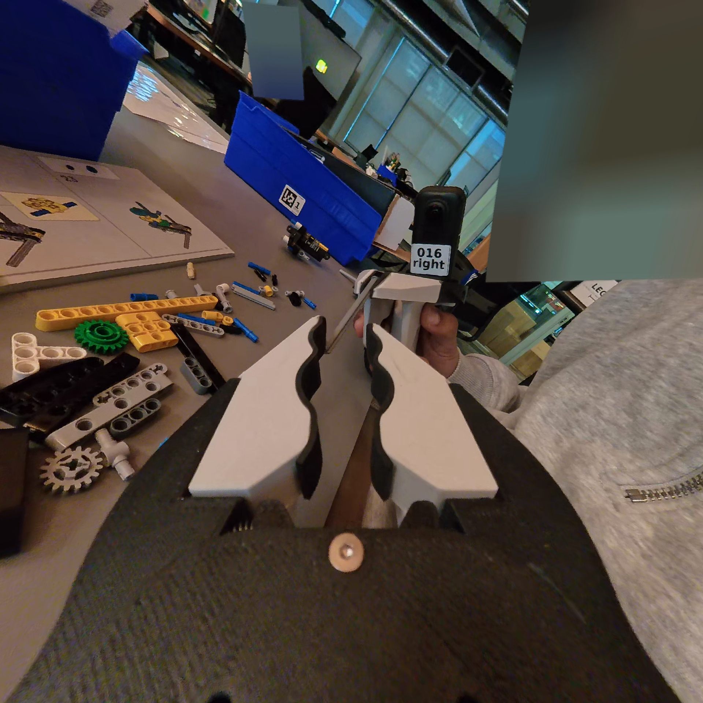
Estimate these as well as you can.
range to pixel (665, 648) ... 11 cm
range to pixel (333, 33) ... 457 cm
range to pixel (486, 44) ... 371 cm
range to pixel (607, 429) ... 18 cm
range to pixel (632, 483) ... 15 cm
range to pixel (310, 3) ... 449 cm
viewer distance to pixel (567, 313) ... 346 cm
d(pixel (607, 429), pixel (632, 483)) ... 4 cm
